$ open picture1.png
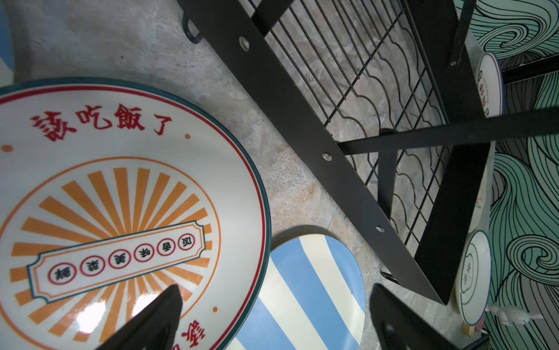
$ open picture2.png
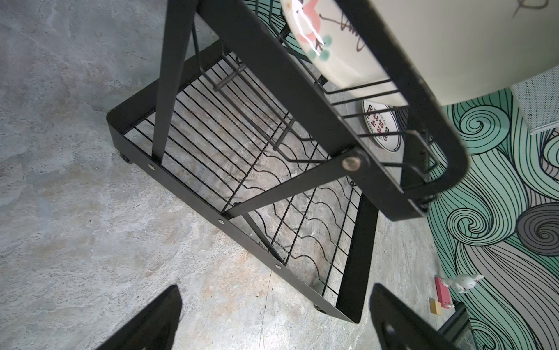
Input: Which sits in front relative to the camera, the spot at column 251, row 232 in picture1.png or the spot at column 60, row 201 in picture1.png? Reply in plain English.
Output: Should be the spot at column 60, row 201 in picture1.png.
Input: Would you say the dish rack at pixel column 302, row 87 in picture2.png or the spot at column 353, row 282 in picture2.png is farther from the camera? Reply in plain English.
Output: It's the spot at column 353, row 282 in picture2.png.
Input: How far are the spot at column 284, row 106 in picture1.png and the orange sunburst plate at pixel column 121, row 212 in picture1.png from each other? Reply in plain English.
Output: Best guess: 5.3 inches.
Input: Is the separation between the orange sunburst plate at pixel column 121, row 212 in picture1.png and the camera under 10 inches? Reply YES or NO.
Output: YES
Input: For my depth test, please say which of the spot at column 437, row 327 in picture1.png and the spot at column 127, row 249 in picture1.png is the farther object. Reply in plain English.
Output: Looks like the spot at column 437, row 327 in picture1.png.
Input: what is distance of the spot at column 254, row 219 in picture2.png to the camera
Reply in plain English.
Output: Roughly 12.7 inches from the viewpoint.
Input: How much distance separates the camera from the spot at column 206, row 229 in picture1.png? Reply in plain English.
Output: About 6.5 inches from the camera.
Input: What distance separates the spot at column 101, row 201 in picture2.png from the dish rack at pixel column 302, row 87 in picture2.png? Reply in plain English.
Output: Just about 10.5 inches.
